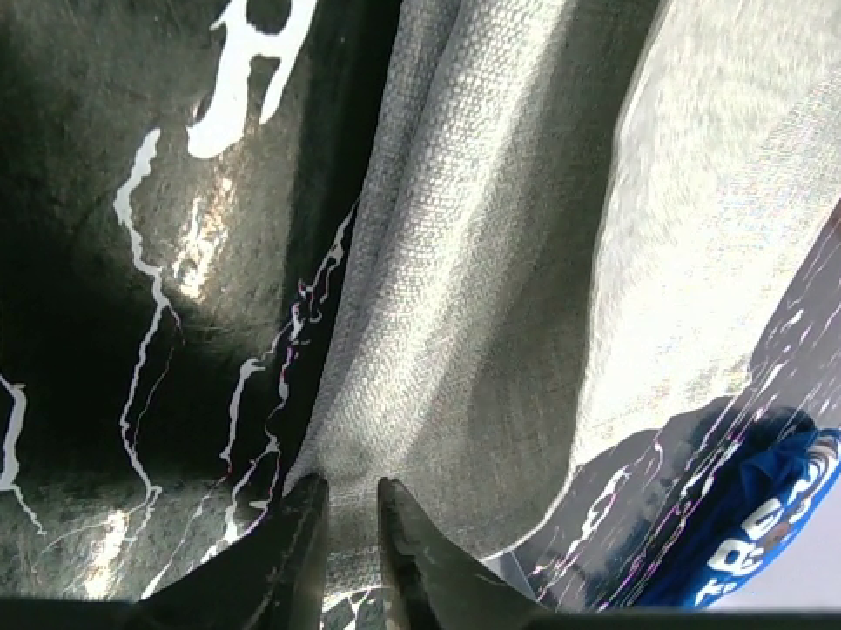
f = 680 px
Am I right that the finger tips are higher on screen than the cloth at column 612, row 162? No.
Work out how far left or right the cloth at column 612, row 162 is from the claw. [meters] Right by 0.057 meters.
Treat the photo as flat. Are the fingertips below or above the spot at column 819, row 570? Above.
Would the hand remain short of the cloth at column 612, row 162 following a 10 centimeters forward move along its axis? No.
